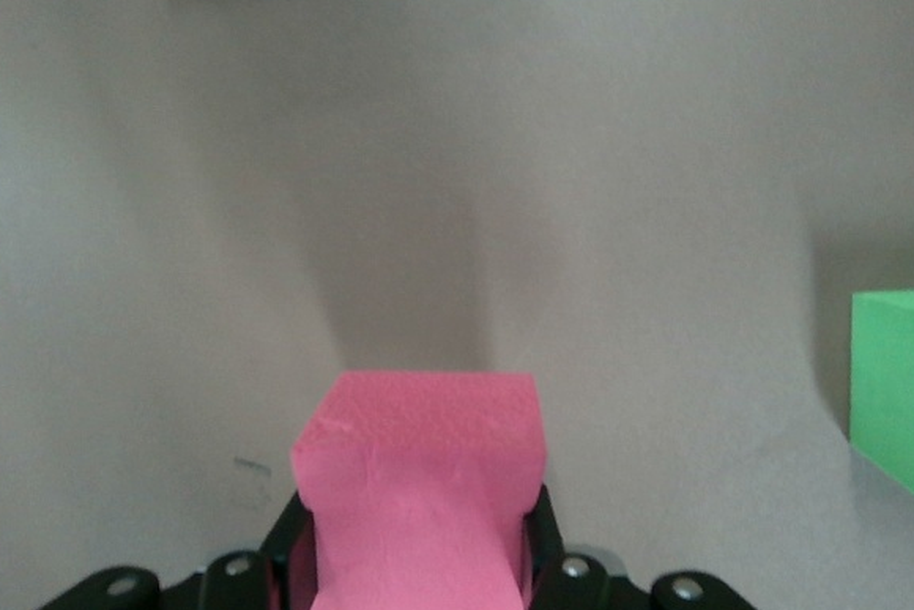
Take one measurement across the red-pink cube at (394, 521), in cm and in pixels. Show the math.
Real size ≈ 4.8 cm
Edges: (313, 519), (523, 525)
Size in the image = √((523 − 313)² + (525 − 519)²) = 210 px
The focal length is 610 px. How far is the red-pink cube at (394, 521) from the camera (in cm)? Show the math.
Distance = focal length × real size ÷ size in the image = 610 × 4.8 ÷ 210 = 13.9 cm
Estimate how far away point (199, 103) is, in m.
0.278
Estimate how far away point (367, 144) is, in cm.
26.5
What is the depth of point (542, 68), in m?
0.248
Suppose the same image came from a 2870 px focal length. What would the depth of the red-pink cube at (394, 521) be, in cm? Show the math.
Distance = focal length × real size ÷ size in the image = 2870 × 4.8 ÷ 210 = 65.6 cm
